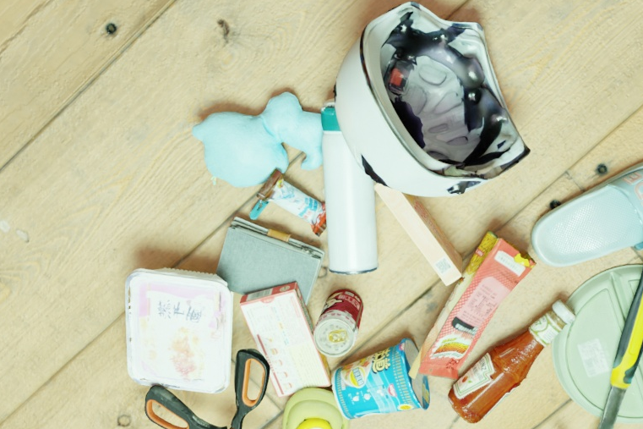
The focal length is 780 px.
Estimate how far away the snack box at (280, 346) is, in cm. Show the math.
Edges: (266, 288), (302, 388)
Physical size across the line of sight ≈ 14.2 cm
Size in the image = √((302 − 266)² + (388 − 288)²) = 106 px
Distance = focal length × physical size / size in the image = 780 × 14.2 / 106 = 104.5 cm
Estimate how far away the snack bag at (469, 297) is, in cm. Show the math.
Edges: (512, 246), (429, 375)
Physical size across the line of sight ≈ 20.1 cm
Size in the image = √((512 − 429)² + (375 − 246)²) = 153 px
Distance = focal length × physical size / size in the image = 780 × 20.1 / 153 = 102.5 cm
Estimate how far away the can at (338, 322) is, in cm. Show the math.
Edges: (349, 289), (327, 356)
Physical size across the line of sight ≈ 9.2 cm
Size in the image = √((349 − 327)² + (356 − 289)²) = 71 px
Distance = focal length × physical size / size in the image = 780 × 9.2 / 71 = 101.1 cm
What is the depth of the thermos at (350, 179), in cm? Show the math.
Edges: (332, 103), (343, 274)
Physical size across the line of sight ≈ 22.1 cm
Size in the image = √((343 − 332)² + (274 − 103)²) = 171 px
Distance = focal length × physical size / size in the image = 780 × 22.1 / 171 = 100.8 cm
